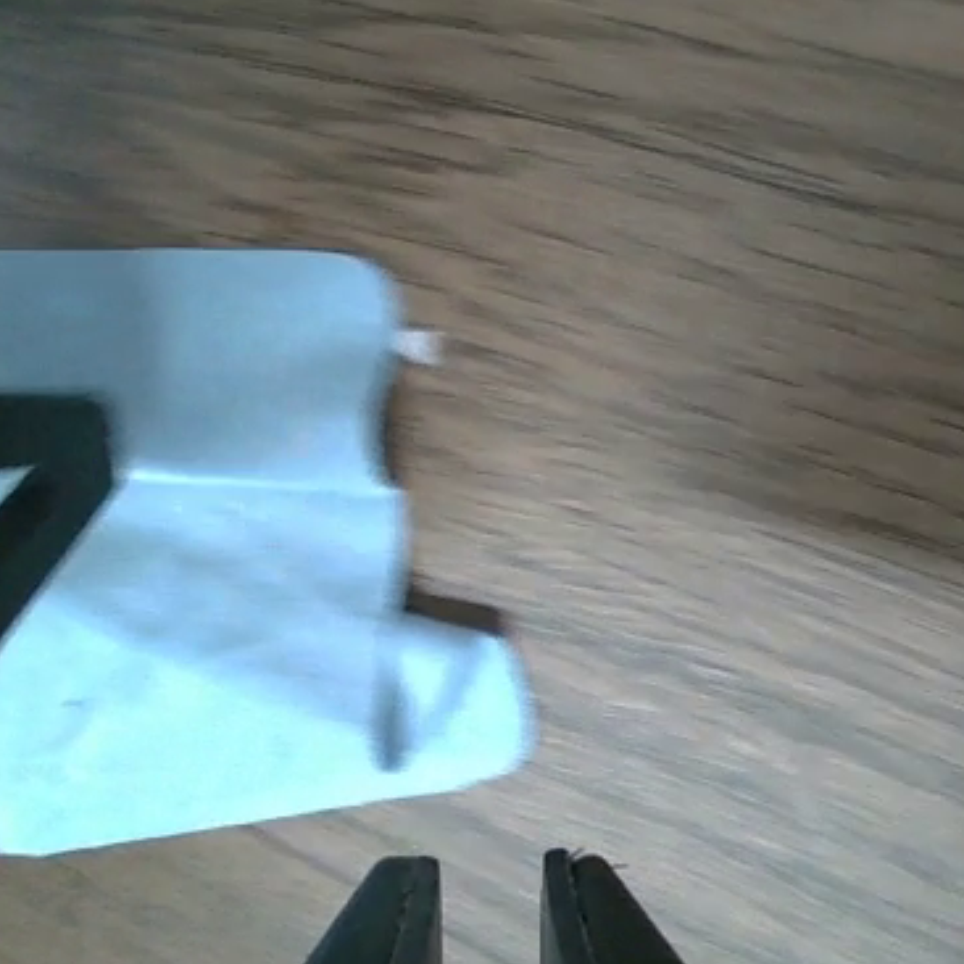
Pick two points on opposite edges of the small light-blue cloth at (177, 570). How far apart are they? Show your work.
Real span ~ 10.2 cm
Opposite edges: (71, 255), (262, 821)
Span in pixels = sqrt((262 - 71)**2 + (821 - 255)**2) = 597 px
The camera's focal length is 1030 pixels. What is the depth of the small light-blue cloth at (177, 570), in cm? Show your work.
Depth = focal length * real span / span in pixels = 1030 * 10.2 / 597 = 17.6 cm
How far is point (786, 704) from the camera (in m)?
0.138
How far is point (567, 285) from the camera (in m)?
0.136
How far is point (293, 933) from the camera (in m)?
0.186
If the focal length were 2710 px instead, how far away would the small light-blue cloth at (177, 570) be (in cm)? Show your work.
Depth = focal length * real span / span in pixels = 2710 * 10.2 / 597 = 46.3 cm
